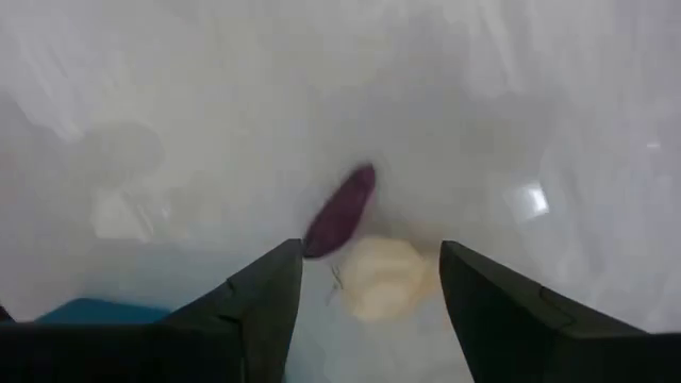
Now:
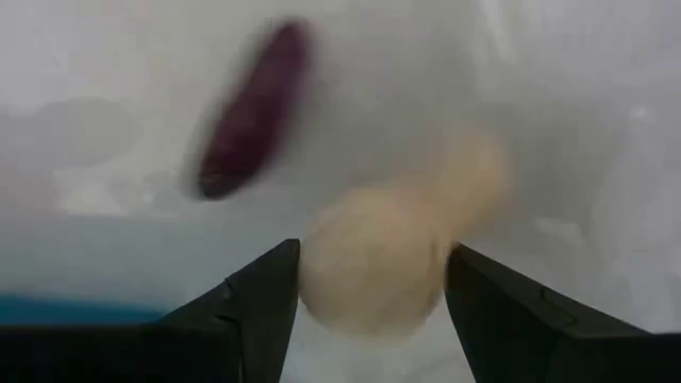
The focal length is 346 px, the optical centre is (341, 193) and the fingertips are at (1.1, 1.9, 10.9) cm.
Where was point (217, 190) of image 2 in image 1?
[316, 254]
